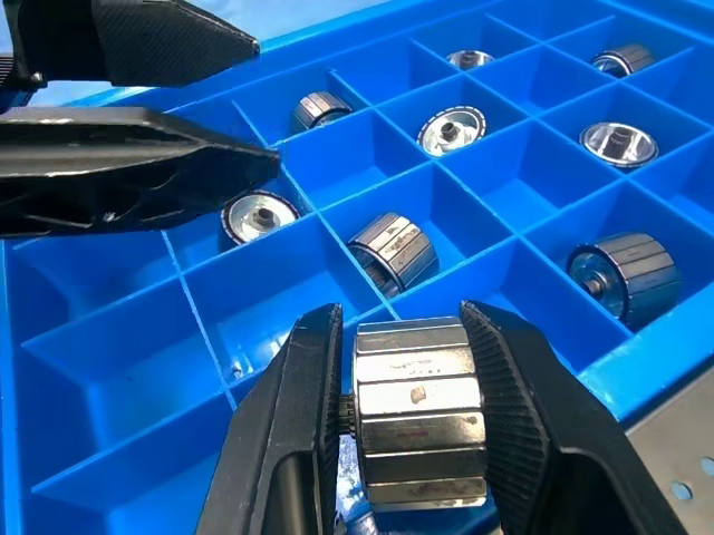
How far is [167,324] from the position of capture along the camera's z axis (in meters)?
0.172

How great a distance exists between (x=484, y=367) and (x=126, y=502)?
0.130m

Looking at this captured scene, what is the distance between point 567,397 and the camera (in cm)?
6.5

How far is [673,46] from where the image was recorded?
0.244m

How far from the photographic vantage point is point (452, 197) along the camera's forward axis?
0.624 feet

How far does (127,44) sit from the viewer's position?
5.32 inches

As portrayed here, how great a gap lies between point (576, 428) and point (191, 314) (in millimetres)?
148

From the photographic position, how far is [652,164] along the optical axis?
181mm

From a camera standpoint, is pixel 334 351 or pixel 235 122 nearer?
pixel 334 351

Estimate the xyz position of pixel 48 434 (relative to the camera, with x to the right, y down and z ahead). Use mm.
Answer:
(-91, 51, 132)

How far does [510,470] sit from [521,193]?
180 millimetres

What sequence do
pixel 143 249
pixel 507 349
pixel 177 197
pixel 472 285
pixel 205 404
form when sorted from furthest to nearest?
pixel 143 249, pixel 472 285, pixel 205 404, pixel 177 197, pixel 507 349

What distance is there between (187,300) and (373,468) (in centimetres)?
11.4

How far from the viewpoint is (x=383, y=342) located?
0.289 feet

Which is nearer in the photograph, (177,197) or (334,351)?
(334,351)

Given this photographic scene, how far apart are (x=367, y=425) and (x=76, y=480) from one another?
9.5 centimetres

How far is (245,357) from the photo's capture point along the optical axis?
17.6 cm

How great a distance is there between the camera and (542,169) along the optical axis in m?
0.212

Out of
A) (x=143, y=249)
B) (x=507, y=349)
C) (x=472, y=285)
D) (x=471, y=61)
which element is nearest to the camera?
(x=507, y=349)

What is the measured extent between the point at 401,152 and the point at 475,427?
0.159 metres

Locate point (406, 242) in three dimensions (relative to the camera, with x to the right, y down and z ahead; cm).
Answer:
(2.2, -0.9, 17.2)

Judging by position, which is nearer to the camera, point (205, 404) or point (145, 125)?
point (145, 125)

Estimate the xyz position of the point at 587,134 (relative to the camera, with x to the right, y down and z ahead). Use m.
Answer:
(0.113, -0.064, 0.211)
